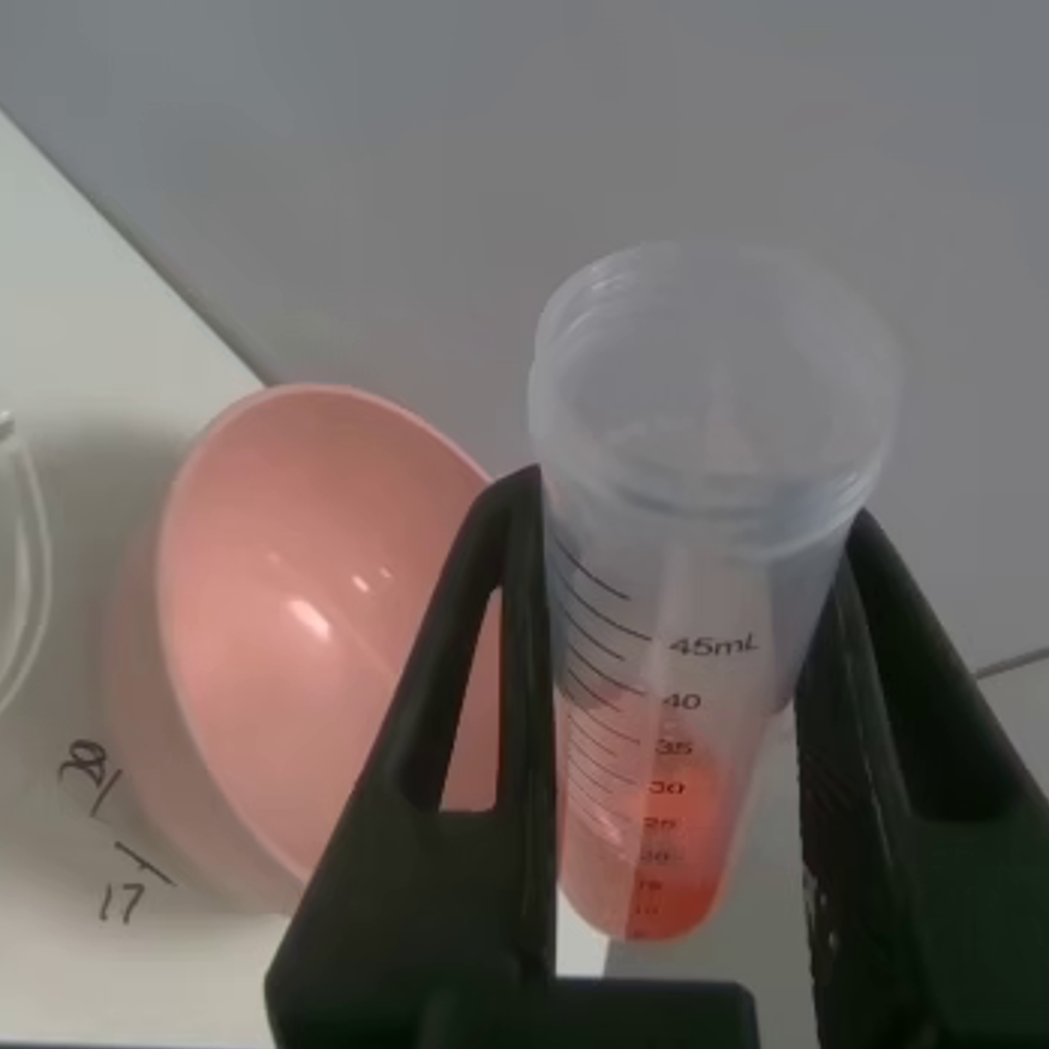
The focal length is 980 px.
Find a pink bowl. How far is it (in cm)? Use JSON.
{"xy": [281, 572], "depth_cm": 29.6}
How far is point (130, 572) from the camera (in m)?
0.227
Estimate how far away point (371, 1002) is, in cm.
6.7
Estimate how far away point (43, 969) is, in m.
0.224
